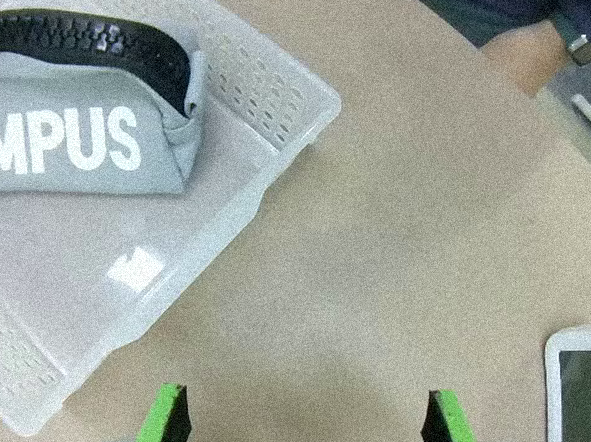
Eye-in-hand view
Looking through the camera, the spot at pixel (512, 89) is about 296 mm away.
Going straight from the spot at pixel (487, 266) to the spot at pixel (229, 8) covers 249 mm.
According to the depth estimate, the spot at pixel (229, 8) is 304 mm from the camera.
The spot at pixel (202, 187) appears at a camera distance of 260 mm.
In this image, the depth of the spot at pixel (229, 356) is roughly 236 mm.
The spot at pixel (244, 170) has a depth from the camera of 269 mm.
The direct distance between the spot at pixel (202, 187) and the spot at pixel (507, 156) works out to 199 mm.
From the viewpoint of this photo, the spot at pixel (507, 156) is 279 mm away.
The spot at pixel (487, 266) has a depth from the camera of 257 mm.
